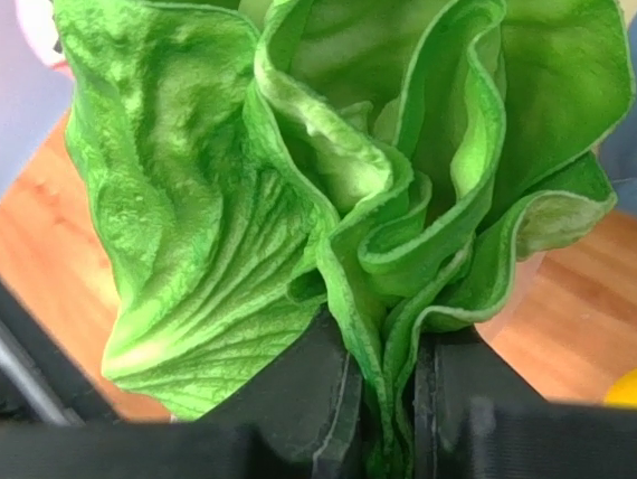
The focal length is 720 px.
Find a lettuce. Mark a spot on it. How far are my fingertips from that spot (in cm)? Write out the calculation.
Where the fingertips would meet: at (386, 296), depth ≈ 14.9 cm
Lettuce: at (351, 71), depth ≈ 11.8 cm
Ahead = object depth − fingertip depth = 11.8 − 14.9 = -3.1 cm
Right of the fingertips ≈ -0.6 cm
Down from the fingertips ≈ -4.0 cm
Straight-line distance = √(ahead² + right² + down²) = √((-3.1)² + (-0.6)² + (-4.0)²) = 5.1 cm
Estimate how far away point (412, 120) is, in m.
0.109
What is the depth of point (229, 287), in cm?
12.6
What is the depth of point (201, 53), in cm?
11.9
